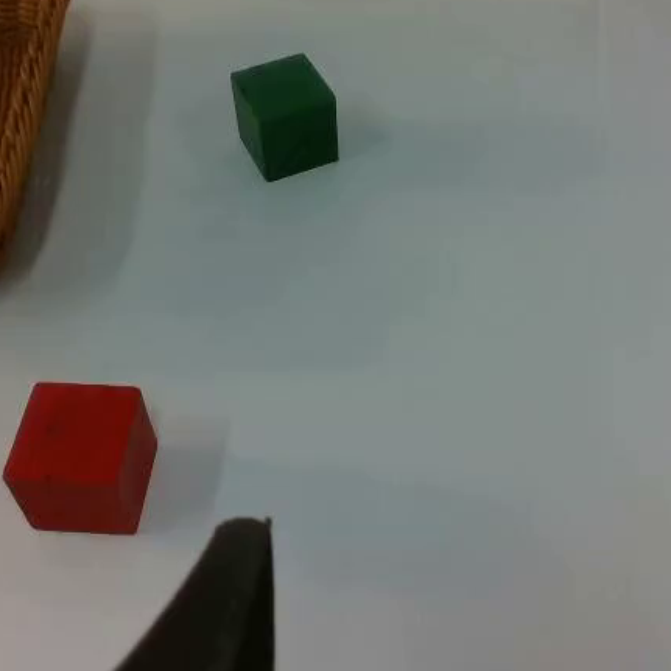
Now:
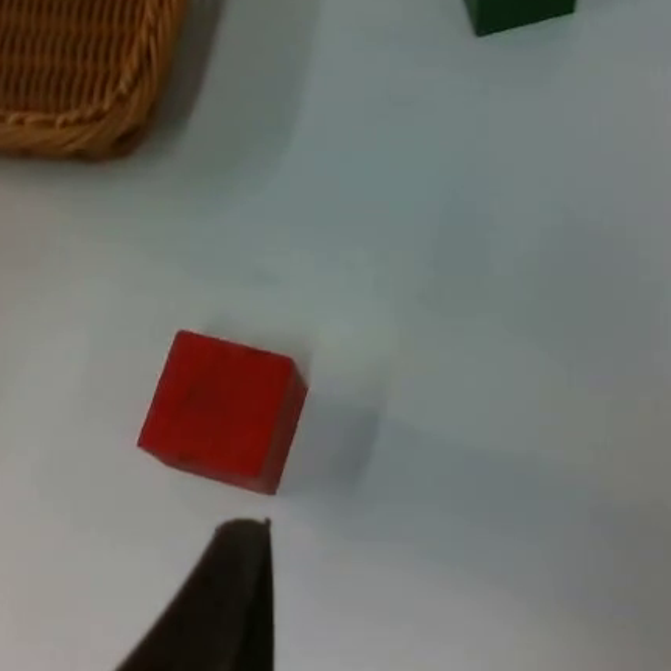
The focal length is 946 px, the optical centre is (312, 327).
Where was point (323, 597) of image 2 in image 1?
hidden
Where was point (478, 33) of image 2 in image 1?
[268, 179]
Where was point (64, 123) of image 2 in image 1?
out of view
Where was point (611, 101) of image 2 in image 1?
[377, 213]
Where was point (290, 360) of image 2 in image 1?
[138, 390]
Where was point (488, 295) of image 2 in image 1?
[304, 350]
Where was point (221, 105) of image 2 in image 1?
[63, 249]
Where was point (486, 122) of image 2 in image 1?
[284, 236]
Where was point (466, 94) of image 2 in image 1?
[265, 220]
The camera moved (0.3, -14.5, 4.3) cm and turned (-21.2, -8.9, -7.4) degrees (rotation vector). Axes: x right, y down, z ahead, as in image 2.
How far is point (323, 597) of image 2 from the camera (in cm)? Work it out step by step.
Same point in image 1: hidden, so can't triangulate
Depth by eye ≈ 37.6 cm
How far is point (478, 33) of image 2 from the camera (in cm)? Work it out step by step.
Same point in image 1: (268, 179)
Lens distortion: small
With the camera's turn undone = (268, 179) rotated by (21.2, 8.9, 7.4) degrees = (469, -219)
Disparity in y = -219 - 33 = -252 px
Pixels from centre = -219 - 327 = -546 px
Depth = (focal length · move down - pixels from centre · move ahead) / disparity = (946 · (-14.5) - (-546) · 4.3) / (-252) = (-13717 - (-2347.8)) / (-252) = -11369.2 / (-252) = 45.1 cm
